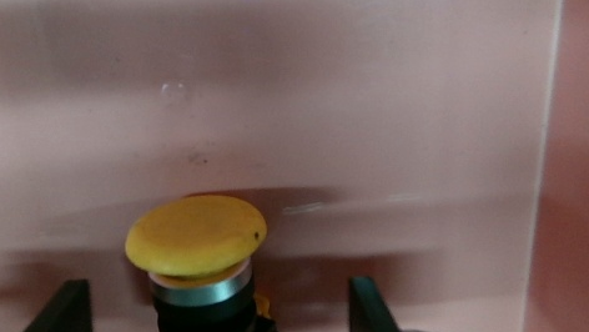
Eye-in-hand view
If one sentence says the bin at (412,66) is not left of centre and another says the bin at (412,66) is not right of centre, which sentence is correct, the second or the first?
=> the first
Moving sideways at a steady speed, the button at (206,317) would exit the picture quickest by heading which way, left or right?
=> left
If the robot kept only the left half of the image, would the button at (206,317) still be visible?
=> yes
